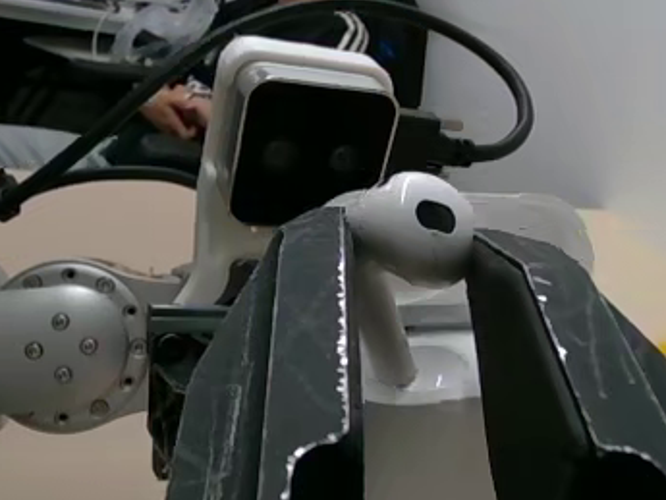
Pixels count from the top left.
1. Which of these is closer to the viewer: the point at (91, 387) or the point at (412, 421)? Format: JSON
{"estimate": "point at (412, 421)"}
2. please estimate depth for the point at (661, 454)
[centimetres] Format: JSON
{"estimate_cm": 6.1}
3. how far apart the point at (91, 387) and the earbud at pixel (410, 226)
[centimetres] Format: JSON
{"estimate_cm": 19.0}
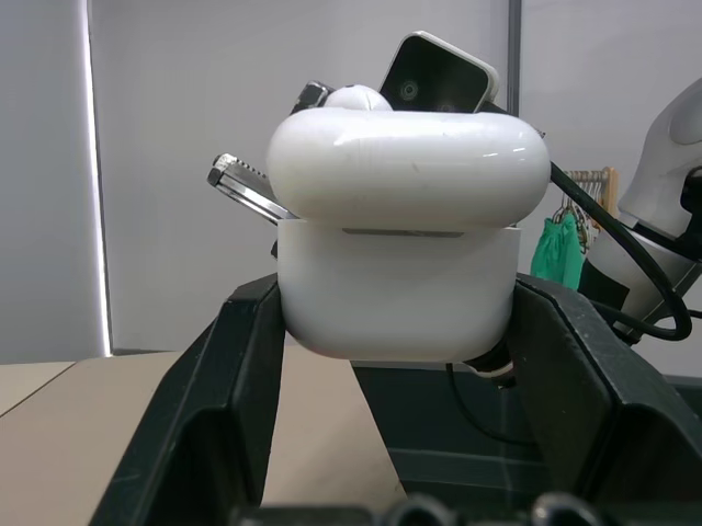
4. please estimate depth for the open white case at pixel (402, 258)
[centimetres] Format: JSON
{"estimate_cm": 8.5}
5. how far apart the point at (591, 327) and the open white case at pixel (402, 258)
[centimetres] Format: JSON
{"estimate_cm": 3.5}
